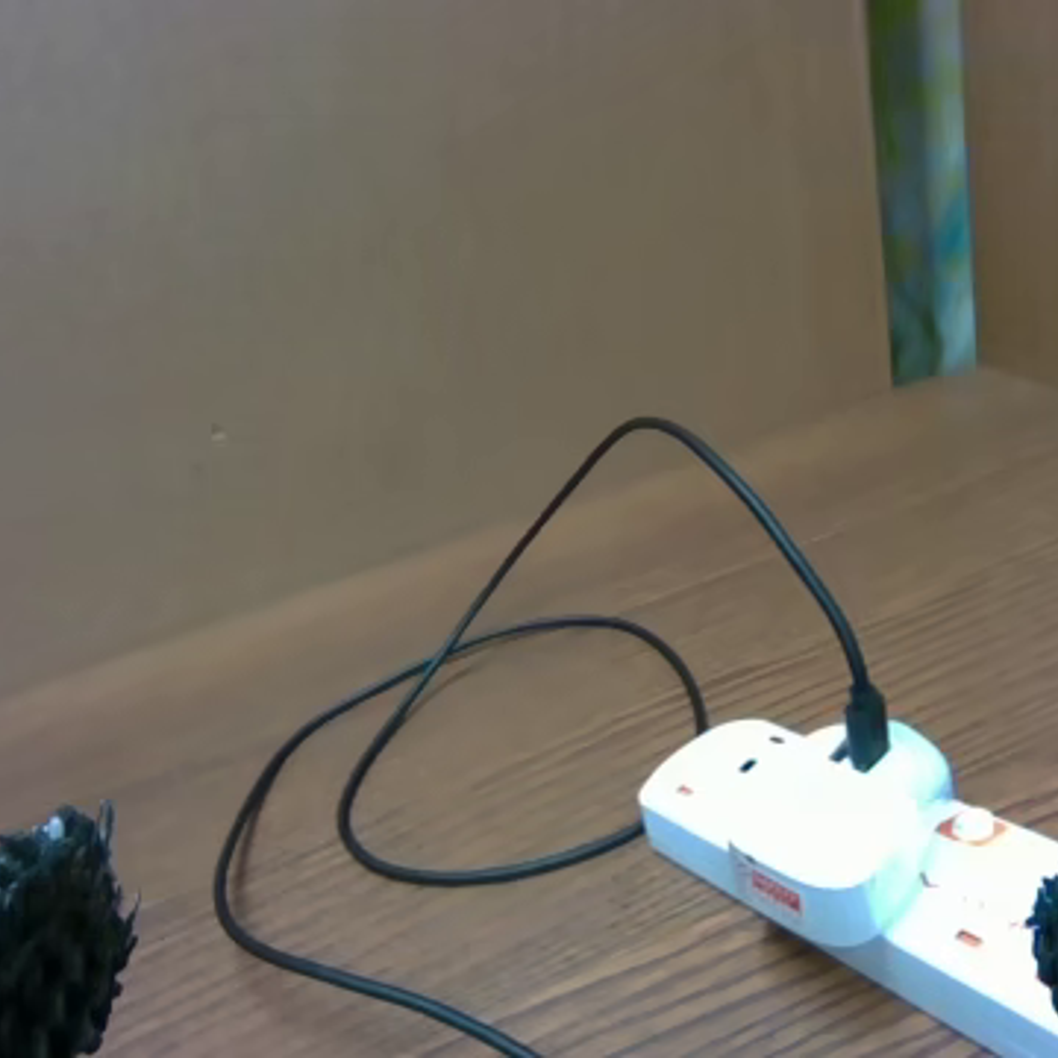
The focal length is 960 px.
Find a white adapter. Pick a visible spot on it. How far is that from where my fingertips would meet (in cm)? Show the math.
Where the fingertips would meet: at (600, 874), depth ≈ 9.5 cm
White adapter: at (877, 865), depth ≈ 26.7 cm
Forward = object depth - fingertip depth = 26.7 - 9.5 = 17.2 cm
Right of the fingertips ≈ 7.7 cm
Down from the fingertips ≈ 6.1 cm
Total distance = √(forward² + right² + down²) = √(17.2² + 7.7² + 6.1²) = 19.8 cm
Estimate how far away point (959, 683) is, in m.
0.414
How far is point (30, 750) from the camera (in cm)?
52.0
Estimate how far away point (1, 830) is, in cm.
45.9
